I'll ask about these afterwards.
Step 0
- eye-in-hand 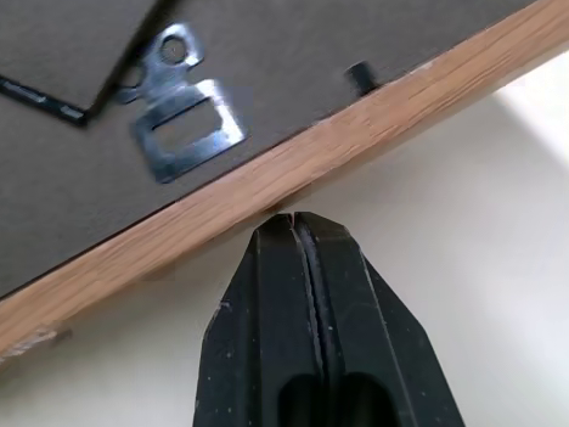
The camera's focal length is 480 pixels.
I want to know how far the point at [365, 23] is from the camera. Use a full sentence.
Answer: Measured from the camera, the point at [365, 23] is 3.9 inches away.
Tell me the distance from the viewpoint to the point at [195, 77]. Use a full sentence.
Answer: From the viewpoint of this photo, the point at [195, 77] is 4.0 inches away.
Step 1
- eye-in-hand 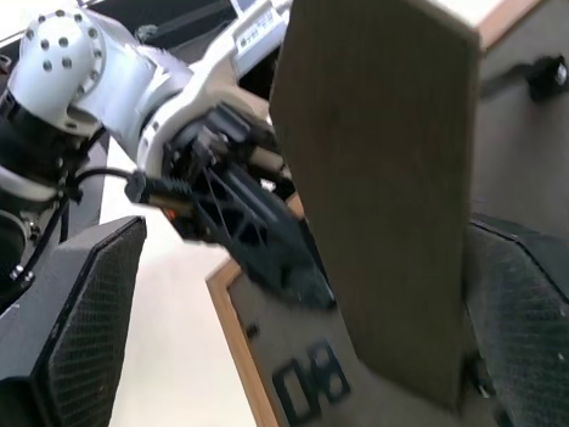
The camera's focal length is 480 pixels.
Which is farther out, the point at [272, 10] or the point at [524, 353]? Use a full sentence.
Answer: Of the point at [272, 10] and the point at [524, 353], the camera is farther from the point at [272, 10].
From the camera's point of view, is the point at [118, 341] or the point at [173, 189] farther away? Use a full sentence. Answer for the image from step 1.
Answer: In terms of distance to the camera, between the point at [173, 189] and the point at [118, 341] the larger belongs to the point at [173, 189].
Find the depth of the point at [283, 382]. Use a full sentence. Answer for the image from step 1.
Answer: The z-distance from the camera to the point at [283, 382] is 7.7 inches.
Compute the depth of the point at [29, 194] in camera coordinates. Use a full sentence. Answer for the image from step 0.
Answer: The distance between the camera and the point at [29, 194] comes out to 3.9 inches.
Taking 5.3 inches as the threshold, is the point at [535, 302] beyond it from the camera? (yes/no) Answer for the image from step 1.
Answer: No
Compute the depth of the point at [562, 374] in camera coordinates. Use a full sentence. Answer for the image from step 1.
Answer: The distance between the lens and the point at [562, 374] is 2.8 inches.
